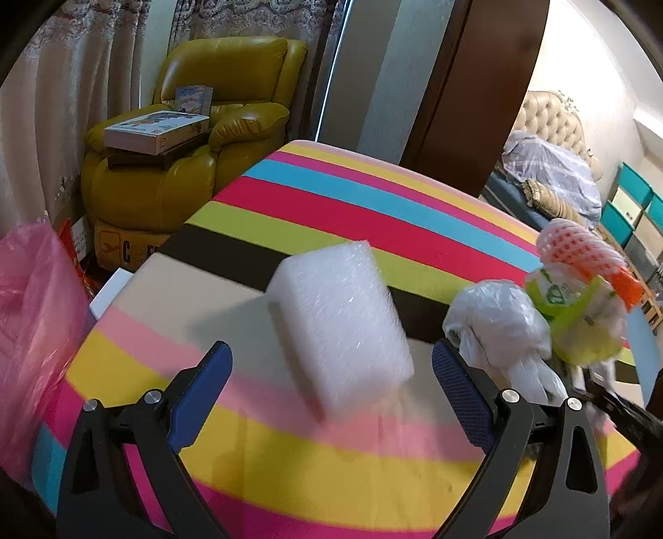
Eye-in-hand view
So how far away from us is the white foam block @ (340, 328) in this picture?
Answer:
approximately 111 mm
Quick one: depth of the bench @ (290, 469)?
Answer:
approximately 99 mm
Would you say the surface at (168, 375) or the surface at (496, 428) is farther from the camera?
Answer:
the surface at (168, 375)
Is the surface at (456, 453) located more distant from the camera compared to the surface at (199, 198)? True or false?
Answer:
false
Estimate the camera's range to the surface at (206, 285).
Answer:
approximately 165 mm
